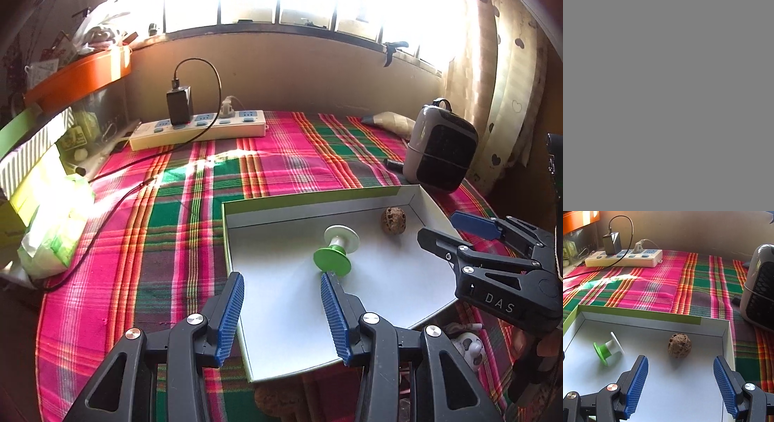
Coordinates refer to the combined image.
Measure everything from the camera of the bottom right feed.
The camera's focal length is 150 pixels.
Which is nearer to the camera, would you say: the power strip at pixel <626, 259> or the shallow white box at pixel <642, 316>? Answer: The shallow white box.
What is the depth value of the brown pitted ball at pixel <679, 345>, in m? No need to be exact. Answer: 0.17 m.
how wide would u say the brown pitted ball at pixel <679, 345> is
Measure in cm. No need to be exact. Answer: 3 cm.
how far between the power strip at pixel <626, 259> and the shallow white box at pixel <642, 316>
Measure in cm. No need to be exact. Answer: 24 cm.
